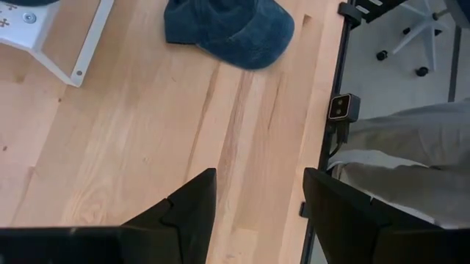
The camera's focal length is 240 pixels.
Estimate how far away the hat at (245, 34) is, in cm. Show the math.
True span ≈ 20.6 cm
Endpoints: (165, 34), (292, 34)
Span in pixels = 292 − 165 = 127 px
Depth = focal length × true span ÷ span in pixels = 240 × 20.6 ÷ 127 = 38.9 cm
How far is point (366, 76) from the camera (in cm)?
161.4
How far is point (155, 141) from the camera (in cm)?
35.4
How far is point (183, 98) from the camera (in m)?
0.373
